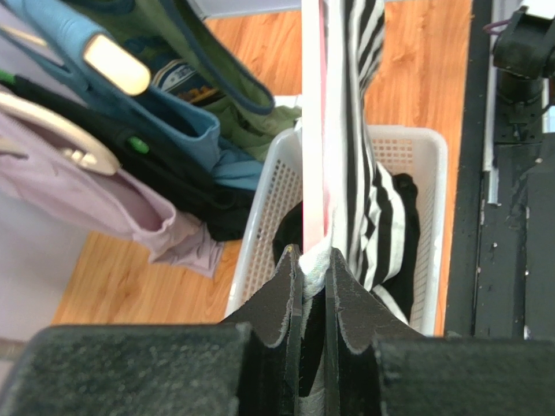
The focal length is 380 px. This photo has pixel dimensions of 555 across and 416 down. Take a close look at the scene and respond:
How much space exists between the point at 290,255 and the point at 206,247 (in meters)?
0.55

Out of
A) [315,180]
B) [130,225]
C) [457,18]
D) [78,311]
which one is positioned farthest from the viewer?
[78,311]

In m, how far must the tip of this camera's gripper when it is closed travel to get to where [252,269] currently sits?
0.40

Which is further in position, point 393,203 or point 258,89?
point 258,89

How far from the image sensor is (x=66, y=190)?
472 mm

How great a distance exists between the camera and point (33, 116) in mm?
273

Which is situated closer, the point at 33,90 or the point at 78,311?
the point at 33,90

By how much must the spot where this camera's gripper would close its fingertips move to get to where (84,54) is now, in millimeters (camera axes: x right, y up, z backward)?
(-166, 141, -163)

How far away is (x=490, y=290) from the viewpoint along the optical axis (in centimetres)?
48.8

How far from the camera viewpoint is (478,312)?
1.590 ft

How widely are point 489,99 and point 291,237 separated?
40.6cm

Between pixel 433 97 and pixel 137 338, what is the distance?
0.70 metres

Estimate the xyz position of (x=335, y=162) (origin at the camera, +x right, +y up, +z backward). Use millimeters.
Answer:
(22, 17, -141)

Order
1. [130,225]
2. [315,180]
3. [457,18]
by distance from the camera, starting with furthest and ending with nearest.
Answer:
[457,18], [130,225], [315,180]

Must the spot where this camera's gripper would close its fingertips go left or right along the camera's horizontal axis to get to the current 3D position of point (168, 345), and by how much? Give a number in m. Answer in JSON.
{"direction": "left", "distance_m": 0.025}

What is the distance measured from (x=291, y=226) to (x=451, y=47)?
17.85 inches

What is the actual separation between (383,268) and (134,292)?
0.46m

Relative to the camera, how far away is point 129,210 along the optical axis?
407 mm

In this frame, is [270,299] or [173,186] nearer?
[270,299]

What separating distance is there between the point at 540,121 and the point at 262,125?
0.44 m

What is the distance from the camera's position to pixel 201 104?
70.8 cm

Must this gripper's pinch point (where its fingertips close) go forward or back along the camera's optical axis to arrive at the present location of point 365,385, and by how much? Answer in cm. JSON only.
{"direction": "back", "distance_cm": 11.1}

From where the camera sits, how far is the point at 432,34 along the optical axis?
691mm

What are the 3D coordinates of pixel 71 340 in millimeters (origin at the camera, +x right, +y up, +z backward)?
(-18, -12, -35)

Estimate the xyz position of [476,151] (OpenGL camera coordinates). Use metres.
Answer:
(0.323, 0.092, -0.577)

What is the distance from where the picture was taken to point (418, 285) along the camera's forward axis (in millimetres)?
473

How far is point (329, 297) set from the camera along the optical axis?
0.325 feet
